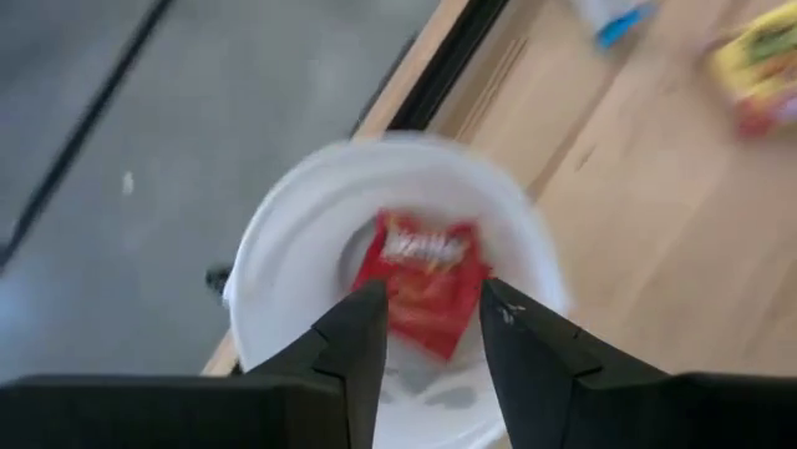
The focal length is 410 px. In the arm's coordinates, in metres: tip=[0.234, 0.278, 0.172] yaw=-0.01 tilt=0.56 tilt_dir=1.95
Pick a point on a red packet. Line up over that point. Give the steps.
Red packet: at (432, 270)
Going straight down, the gripper lands at: (476, 296)
Error right in the image ≈ -0.022 m
Error up in the image ≈ 0.016 m
Image right, in the arm's axes = (cos(yaw), sin(yaw)) = (cos(-0.01), sin(-0.01)) = (1.000, -0.010)
Image up, in the arm's axes = (-sin(yaw), cos(yaw)) = (0.010, 1.000)
Move = error right * image right + error up * image up = -0.022 * (1.000, -0.010) + 0.016 * (0.010, 1.000) = (-0.022, 0.016) m
Target = tip + move = (0.234, 0.278) + (-0.022, 0.016) = (0.212, 0.294) m
Length of the move = sqrt((-0.022)^2 + 0.016^2) = 0.027 m
Lined up before moving (within 0.02 m)? 0.027 >= 0.02, so no
